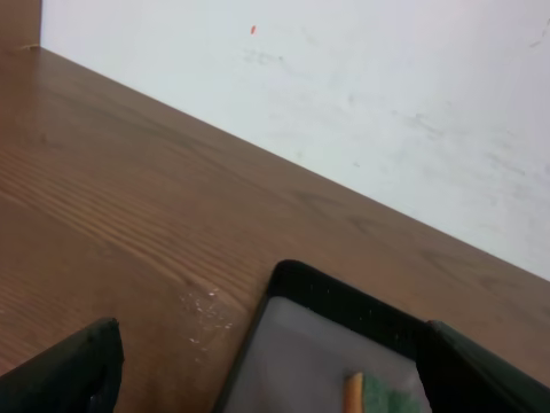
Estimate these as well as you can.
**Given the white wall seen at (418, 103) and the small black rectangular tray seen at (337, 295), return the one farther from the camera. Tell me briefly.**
Looks like the white wall.

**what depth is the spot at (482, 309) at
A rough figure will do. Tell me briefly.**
Roughly 473 mm.

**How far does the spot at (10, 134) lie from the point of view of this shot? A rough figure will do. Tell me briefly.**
410 mm.

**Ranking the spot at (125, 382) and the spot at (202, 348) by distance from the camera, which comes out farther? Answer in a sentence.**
The spot at (202, 348) is the farther one.

